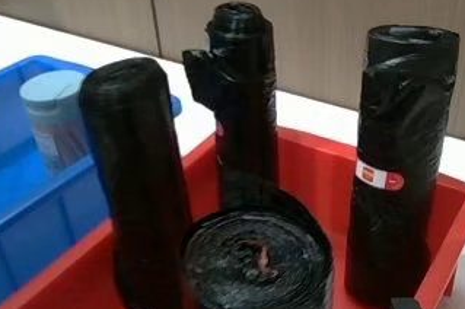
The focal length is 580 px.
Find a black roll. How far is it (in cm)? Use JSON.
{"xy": [124, 99], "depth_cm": 24.9}
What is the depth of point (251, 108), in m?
0.338
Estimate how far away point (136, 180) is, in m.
0.268
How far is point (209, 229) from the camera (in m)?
0.175
